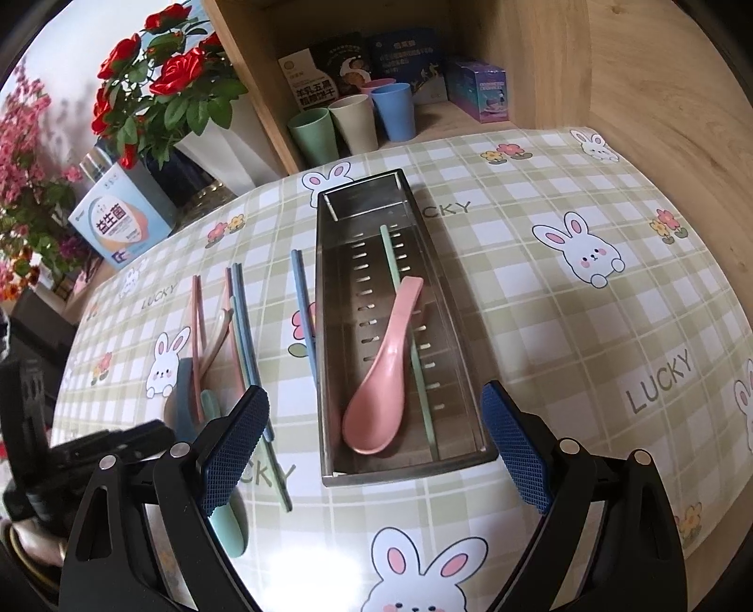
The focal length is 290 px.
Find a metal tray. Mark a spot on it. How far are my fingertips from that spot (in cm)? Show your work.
Where the fingertips would meet: at (374, 392), depth ≈ 12.9 cm
Metal tray: at (354, 285), depth ≈ 26.3 cm
Ahead = object depth - fingertip depth = 26.3 - 12.9 = 13.4 cm
Right of the fingertips ≈ -1.7 cm
Down from the fingertips ≈ -6.1 cm
Straight-line distance = √(ahead² + right² + down²) = √(13.4² + (-1.7)² + (-6.1)²) = 14.8 cm
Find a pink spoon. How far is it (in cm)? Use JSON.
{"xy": [372, 417], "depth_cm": 17.8}
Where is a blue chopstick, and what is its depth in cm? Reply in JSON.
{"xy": [296, 255], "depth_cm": 30.2}
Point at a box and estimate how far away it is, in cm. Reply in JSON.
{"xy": [476, 85], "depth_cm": 37.9}
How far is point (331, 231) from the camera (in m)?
0.289
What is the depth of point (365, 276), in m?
0.266
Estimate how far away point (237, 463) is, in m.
0.080
